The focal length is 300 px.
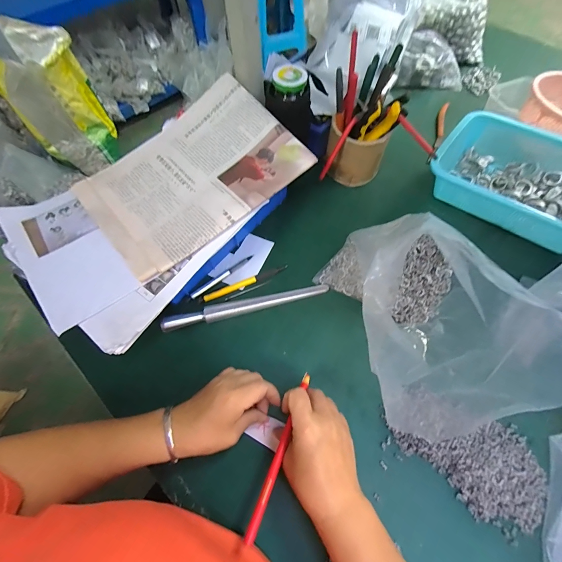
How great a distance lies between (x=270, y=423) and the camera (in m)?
0.369

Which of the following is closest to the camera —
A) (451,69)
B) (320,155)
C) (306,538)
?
(306,538)

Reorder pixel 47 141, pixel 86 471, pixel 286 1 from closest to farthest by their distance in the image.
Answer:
pixel 86 471 < pixel 47 141 < pixel 286 1

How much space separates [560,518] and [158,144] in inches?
26.58

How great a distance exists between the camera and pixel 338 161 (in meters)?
0.517

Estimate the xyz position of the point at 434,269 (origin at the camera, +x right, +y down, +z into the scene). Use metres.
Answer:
(0.235, -0.018, 0.455)

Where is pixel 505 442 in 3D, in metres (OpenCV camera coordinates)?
(0.269, 0.193, 0.356)

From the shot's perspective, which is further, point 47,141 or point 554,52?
point 47,141

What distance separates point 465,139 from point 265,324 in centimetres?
49.3

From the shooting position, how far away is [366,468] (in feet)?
1.139

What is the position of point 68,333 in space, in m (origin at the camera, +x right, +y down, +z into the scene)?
(-0.240, 0.060, 0.338)

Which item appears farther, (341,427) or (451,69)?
(451,69)

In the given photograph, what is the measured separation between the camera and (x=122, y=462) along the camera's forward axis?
288mm

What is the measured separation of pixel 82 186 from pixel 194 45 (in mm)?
1694

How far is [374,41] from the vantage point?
1.624ft

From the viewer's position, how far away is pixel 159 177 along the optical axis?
426 millimetres

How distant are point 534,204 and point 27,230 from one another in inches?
30.58

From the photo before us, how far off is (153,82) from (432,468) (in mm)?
2124

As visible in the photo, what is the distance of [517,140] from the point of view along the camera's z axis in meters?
0.543

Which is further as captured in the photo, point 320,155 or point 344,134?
point 320,155

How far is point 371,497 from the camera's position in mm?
334

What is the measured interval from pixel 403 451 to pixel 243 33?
561 millimetres

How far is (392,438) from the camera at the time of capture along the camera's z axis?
360 millimetres
